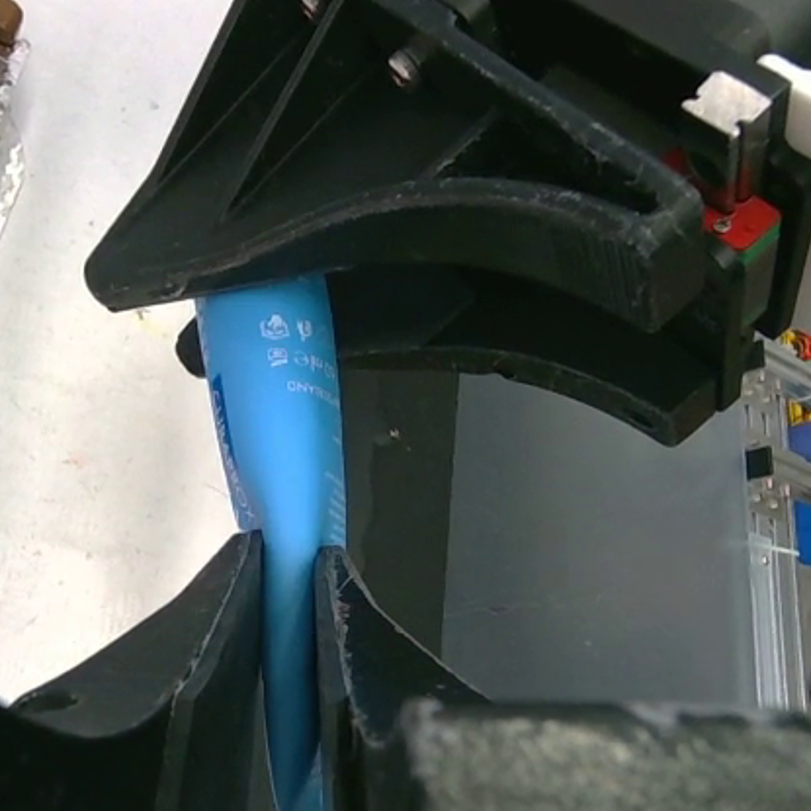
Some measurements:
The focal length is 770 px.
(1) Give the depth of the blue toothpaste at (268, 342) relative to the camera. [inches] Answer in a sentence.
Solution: I'd say 6 inches.
